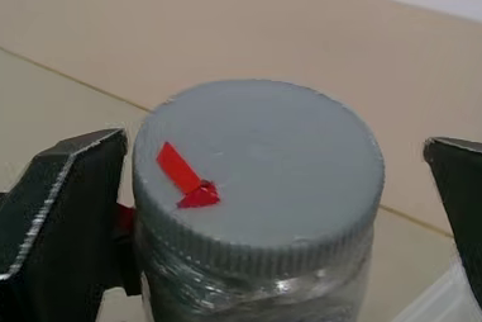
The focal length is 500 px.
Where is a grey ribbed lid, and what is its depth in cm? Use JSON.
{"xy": [292, 161], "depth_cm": 8.6}
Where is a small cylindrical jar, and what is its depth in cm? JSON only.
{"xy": [270, 259], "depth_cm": 6.8}
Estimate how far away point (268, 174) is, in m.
0.080
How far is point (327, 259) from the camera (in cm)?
7.7
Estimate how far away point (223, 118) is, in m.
0.088
